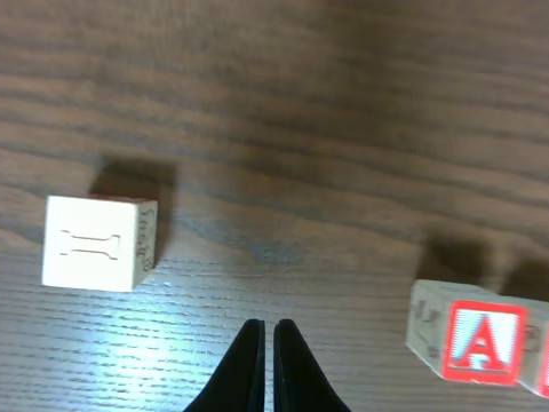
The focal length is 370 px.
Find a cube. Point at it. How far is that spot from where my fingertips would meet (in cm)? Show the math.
Where the fingertips would meet: pixel (263, 338), depth ≈ 9.5 cm
Cube: pixel (100, 230), depth ≈ 12.3 cm
Ahead = object depth - fingertip depth = 12.3 - 9.5 = 2.8 cm
Right of the fingertips ≈ -5.5 cm
Down from the fingertips ≈ -2.6 cm
Total distance = √(ahead² + right² + down²) = √(2.8² + (-5.5)² + (-2.6)²) = 6.7 cm
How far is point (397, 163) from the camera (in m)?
0.159
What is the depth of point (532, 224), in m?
0.164
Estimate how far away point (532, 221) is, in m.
0.164
